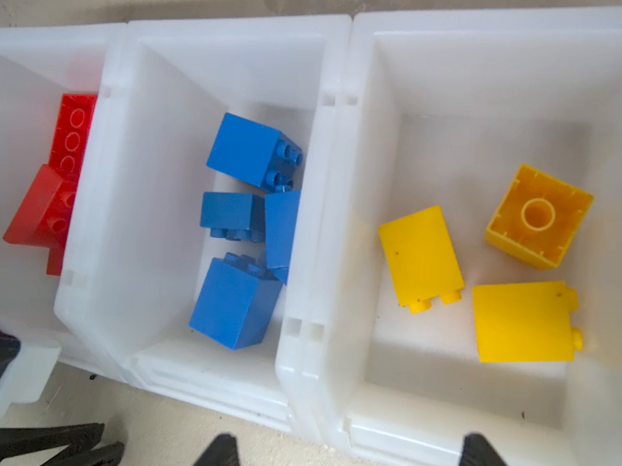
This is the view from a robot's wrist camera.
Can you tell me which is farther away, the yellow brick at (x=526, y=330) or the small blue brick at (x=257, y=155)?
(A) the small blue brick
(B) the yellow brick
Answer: (A)
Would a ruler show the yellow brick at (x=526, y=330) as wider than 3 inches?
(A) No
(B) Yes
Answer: (A)
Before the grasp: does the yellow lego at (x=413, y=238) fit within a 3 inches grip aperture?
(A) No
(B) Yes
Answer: (B)
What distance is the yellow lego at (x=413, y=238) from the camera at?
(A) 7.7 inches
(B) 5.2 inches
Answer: (A)
